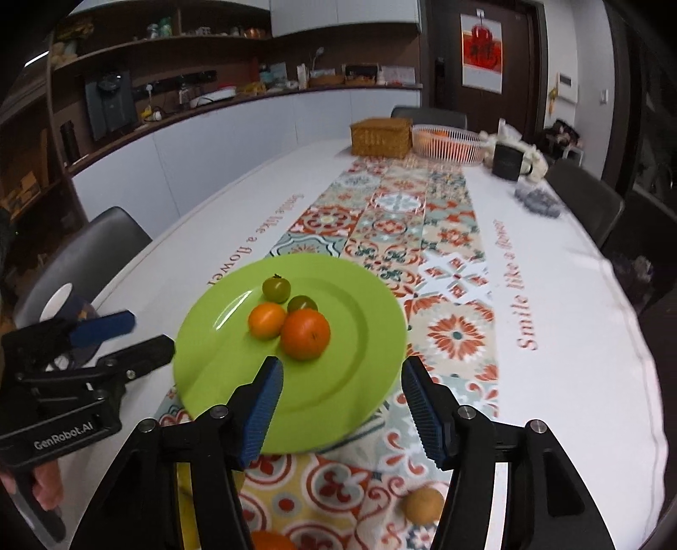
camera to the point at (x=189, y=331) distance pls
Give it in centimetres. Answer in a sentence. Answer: It's roughly 23.1 cm from the lens.
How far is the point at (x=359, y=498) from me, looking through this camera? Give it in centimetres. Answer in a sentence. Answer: I'd estimate 13.8 cm.
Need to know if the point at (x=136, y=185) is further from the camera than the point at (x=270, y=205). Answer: Yes
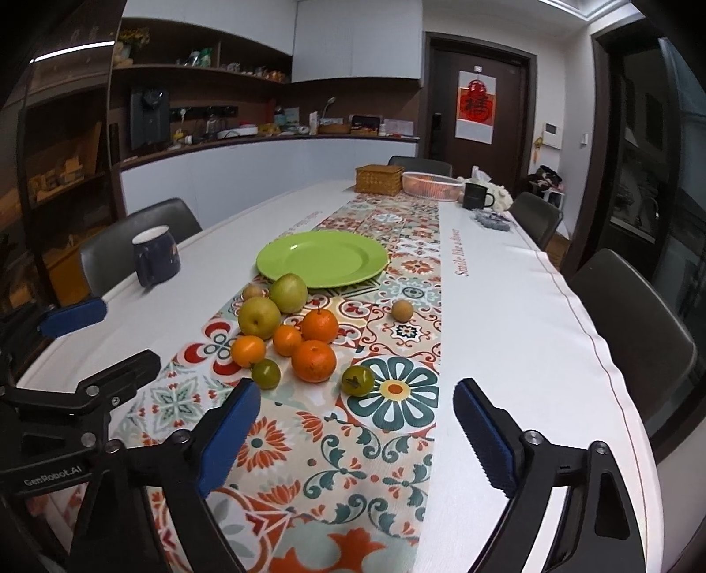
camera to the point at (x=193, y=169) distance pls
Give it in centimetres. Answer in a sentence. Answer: It's roughly 99.4 cm from the lens.
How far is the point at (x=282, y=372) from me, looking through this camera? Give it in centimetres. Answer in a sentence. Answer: I'd estimate 26.2 cm.
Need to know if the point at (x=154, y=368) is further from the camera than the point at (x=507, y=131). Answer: No
